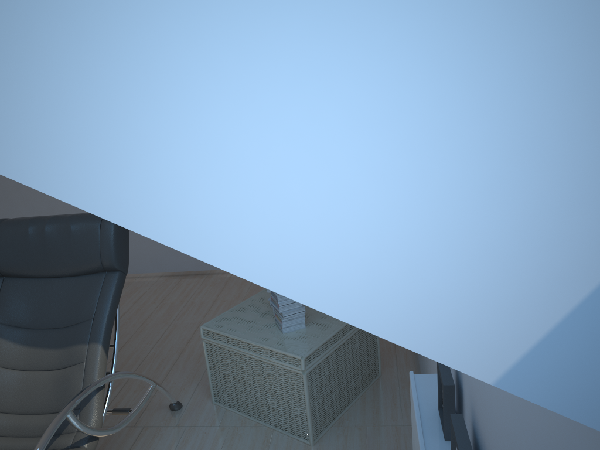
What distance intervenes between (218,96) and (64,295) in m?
2.49

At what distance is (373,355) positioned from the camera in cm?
312

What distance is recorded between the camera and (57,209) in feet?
17.0

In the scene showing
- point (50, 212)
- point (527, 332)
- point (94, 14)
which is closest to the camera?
point (94, 14)

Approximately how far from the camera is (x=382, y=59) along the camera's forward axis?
0.35 meters

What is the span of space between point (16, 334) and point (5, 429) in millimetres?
426

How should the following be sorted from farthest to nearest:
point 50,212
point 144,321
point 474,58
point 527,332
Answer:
point 50,212, point 144,321, point 527,332, point 474,58

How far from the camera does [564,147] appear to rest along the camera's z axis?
14.0 inches

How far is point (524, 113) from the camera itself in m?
0.35

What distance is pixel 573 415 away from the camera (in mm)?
413

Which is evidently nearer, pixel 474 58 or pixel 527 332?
pixel 474 58

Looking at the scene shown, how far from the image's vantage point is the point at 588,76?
34 cm

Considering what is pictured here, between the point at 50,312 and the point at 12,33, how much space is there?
8.05ft

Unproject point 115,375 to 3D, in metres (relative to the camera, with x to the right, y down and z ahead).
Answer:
(-0.85, 0.69, 2.38)

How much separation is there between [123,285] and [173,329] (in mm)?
1589

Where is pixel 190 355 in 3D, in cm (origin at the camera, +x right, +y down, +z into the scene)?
(-77, 92, 366)

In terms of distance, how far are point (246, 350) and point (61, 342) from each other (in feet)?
2.97

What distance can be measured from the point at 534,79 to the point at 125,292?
497cm

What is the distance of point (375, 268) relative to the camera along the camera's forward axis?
397 mm

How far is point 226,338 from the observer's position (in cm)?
283

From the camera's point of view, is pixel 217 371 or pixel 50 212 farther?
pixel 50 212

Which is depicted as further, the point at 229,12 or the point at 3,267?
the point at 3,267

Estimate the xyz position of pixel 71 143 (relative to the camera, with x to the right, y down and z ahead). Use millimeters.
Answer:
(-175, -63, 398)
